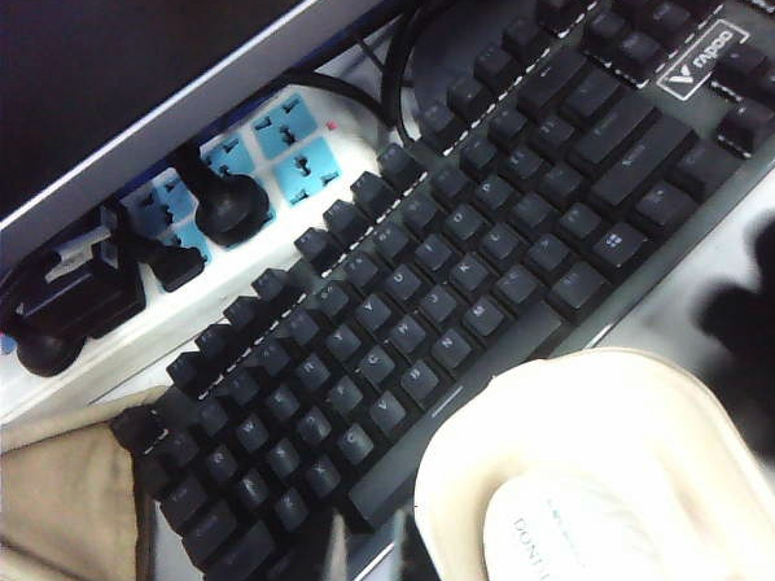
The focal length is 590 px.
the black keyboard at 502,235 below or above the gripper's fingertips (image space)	above
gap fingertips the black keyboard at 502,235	0.18 meters
